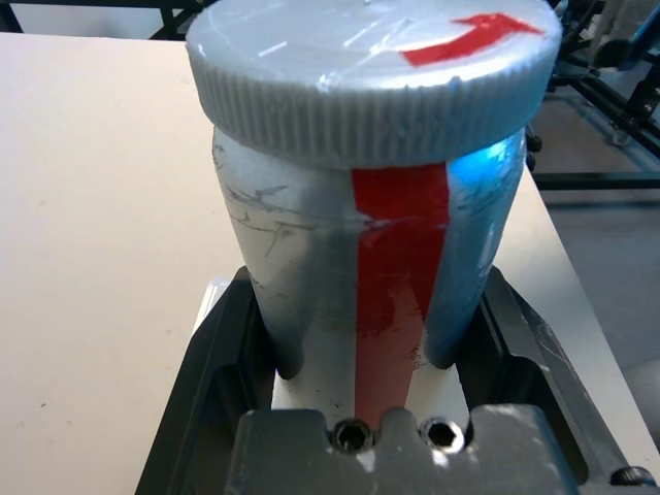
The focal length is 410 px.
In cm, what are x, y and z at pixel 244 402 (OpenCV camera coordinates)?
(-1.8, 3.2, 8.3)

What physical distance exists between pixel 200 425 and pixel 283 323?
24 millimetres

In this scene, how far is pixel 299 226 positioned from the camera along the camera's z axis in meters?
0.062

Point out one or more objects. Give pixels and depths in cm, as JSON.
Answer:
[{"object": "silver bottle", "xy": [309, 249], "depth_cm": 6.4}, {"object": "grey cap", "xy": [371, 78], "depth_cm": 4.7}]

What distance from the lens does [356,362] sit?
83 millimetres

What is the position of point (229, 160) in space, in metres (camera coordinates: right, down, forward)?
(-0.016, -0.014, 0.063)

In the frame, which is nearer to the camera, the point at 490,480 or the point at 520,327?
the point at 490,480

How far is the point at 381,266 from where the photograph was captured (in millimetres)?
65

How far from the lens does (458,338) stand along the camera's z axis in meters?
0.092

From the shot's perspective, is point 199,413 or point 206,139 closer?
point 199,413

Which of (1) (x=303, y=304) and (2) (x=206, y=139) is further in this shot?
(2) (x=206, y=139)

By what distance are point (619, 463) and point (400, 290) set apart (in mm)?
41

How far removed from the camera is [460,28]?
2.17 inches

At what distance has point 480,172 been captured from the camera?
0.194 ft

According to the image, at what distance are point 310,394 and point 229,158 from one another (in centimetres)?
6.1

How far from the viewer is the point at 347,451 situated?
0.191 ft

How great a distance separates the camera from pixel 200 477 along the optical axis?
6.6cm

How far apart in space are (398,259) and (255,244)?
0.025 metres
